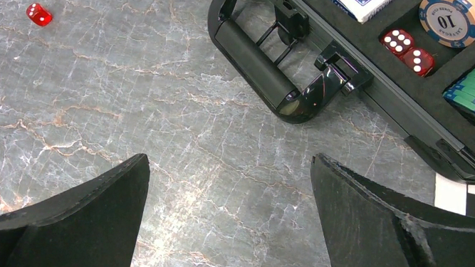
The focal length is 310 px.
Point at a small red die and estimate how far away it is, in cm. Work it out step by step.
Pixel: (417, 59)
Opposite edges: (408, 50), (430, 71)
Size in the image = √((430 − 408)² + (71 − 50)²) = 30 px
Real size ≈ 1.8 cm
Depth = focal length × real size / size in the image = 310 × 1.8 / 30 = 18.6 cm
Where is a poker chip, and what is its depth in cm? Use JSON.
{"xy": [470, 2], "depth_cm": 17.3}
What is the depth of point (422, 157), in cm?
20.7
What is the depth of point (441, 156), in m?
0.185
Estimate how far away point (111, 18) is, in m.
0.325
